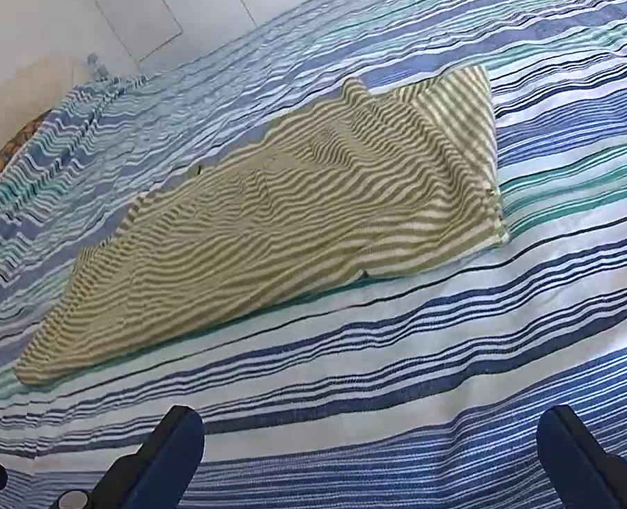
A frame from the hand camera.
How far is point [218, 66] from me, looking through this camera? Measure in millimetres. 1155 millimetres.
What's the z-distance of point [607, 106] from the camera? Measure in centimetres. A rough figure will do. 23 centimetres.
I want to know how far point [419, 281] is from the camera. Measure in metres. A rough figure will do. 0.20 metres.
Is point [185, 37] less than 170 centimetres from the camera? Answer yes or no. No.
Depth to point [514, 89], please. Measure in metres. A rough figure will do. 0.29 metres.
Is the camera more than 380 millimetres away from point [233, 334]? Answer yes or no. No.
